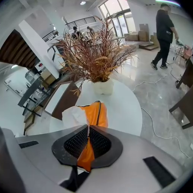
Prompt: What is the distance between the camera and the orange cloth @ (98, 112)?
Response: Close to 0.122 m.

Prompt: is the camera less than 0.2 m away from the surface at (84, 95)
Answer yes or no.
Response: no

